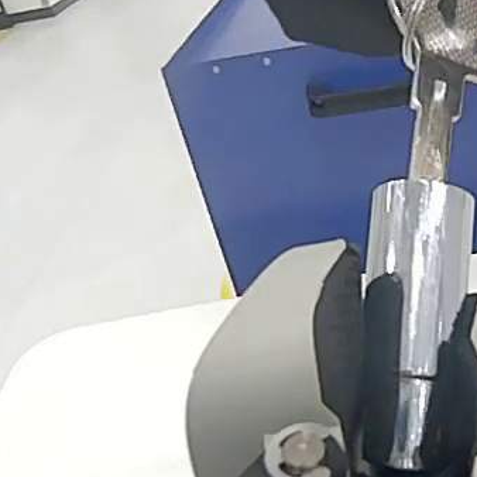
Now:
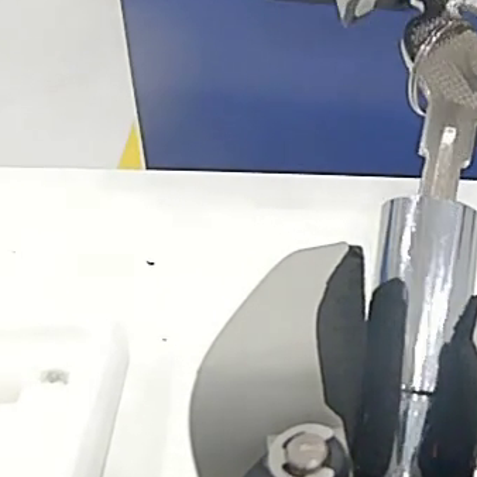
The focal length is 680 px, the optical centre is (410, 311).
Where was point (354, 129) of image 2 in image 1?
hidden
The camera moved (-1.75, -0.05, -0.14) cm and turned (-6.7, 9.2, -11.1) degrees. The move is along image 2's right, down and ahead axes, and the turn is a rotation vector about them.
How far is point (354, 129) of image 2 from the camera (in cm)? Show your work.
Match in image 1: hidden, so can't triangulate
Estimated depth ~ 71.4 cm
